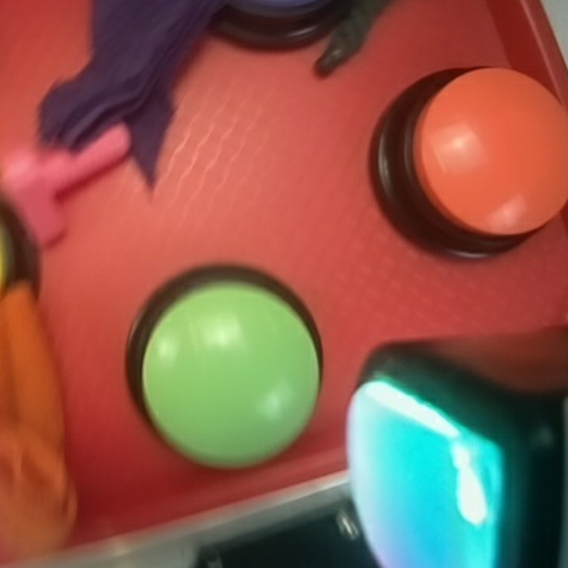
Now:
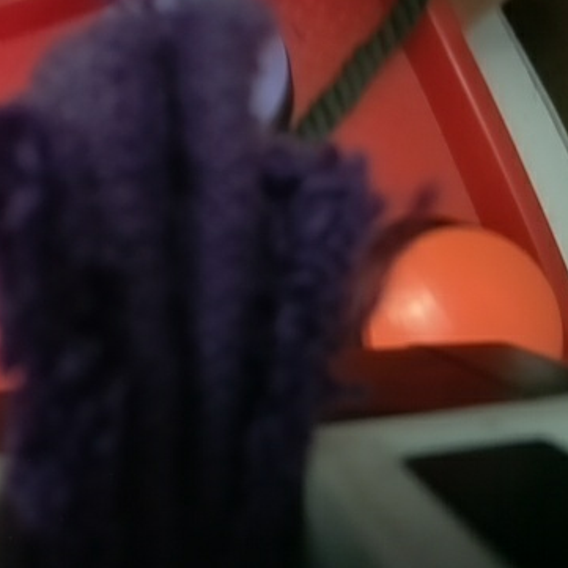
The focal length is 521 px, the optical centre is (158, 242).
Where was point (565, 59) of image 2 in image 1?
out of view
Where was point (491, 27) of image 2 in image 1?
out of view
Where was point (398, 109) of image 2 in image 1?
out of view
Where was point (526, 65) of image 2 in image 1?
out of view
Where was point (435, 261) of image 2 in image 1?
[474, 92]
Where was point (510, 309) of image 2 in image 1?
[533, 133]
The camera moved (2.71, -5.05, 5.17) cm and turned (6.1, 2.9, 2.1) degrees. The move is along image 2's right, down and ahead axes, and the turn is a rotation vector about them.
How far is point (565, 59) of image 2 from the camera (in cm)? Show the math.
Match in image 1: out of view, so can't triangulate
Depth ≈ 22.1 cm
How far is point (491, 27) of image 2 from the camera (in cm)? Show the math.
Match in image 1: out of view, so can't triangulate
Depth ≈ 22.8 cm
